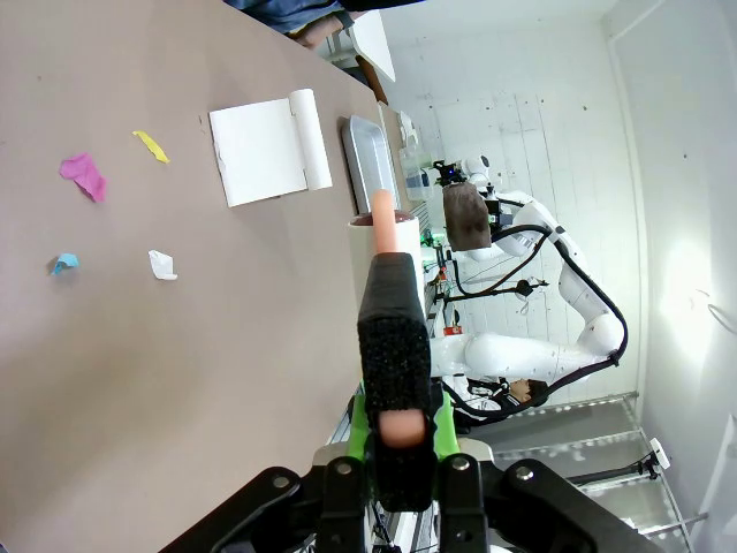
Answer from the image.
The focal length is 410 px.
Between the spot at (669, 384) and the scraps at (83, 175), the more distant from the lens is the spot at (669, 384).
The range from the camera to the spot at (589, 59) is 300 cm.
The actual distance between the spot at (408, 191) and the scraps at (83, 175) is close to 229 cm.
